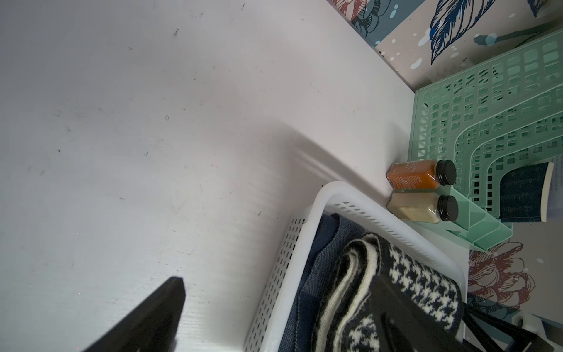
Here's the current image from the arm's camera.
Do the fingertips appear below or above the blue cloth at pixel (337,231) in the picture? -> Below.
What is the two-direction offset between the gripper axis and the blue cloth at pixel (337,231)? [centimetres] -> 8.1 centimetres right / 10.4 centimetres down.
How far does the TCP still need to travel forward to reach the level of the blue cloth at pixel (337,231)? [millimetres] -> 146 millimetres.
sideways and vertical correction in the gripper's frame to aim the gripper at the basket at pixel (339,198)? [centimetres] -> 7.8 centimetres right / 5.5 centimetres down.
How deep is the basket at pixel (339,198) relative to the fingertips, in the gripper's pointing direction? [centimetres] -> 14.9 centimetres.
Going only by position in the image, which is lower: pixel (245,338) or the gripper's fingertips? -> Pixel (245,338).
